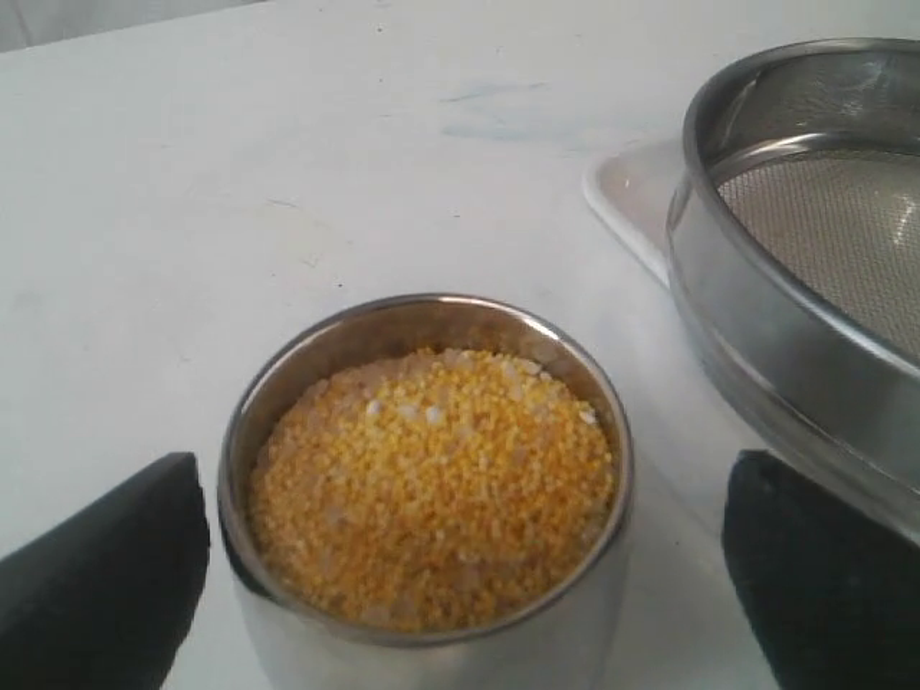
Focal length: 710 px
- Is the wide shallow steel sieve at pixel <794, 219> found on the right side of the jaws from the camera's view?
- Yes
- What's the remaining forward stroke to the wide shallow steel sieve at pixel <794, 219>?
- Around 17.0 centimeters
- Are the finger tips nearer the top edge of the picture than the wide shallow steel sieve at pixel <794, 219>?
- No
